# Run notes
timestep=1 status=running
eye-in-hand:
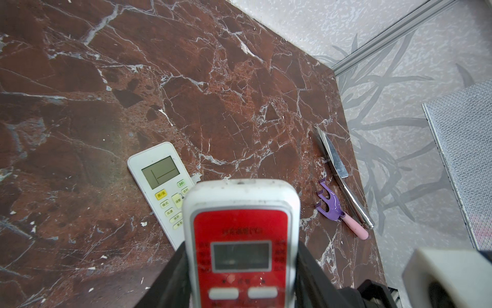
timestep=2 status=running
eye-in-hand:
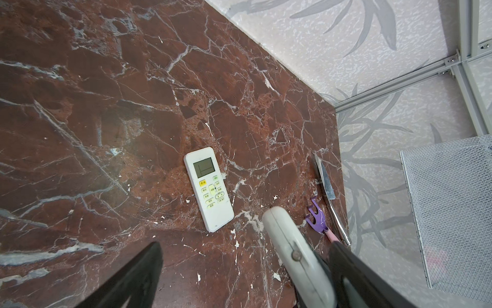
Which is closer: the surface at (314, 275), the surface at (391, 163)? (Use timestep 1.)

The surface at (314, 275)

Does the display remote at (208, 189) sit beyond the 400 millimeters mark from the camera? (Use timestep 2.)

No

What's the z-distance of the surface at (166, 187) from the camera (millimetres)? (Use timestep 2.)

Roughly 270 millimeters

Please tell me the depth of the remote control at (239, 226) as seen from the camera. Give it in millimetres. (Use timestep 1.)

Roughly 75 millimeters

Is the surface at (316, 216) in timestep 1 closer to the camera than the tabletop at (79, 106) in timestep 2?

No

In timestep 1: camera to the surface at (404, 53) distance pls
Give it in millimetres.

Roughly 539 millimeters

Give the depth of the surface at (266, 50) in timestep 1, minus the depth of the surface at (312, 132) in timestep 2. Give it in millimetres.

-175 millimeters

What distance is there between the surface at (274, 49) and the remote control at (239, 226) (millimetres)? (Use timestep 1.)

Roughly 476 millimeters

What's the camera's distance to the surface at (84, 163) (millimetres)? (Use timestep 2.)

Roughly 215 millimeters

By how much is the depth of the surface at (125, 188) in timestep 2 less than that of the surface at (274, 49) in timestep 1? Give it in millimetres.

213 millimeters

